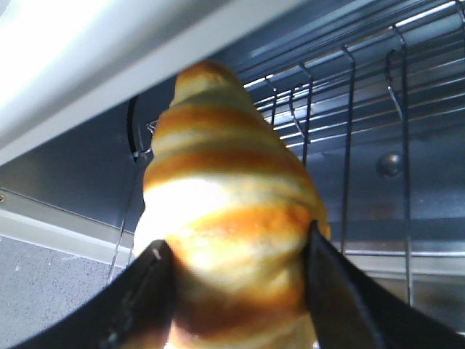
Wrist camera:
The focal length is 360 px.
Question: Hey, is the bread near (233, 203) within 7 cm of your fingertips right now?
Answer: yes

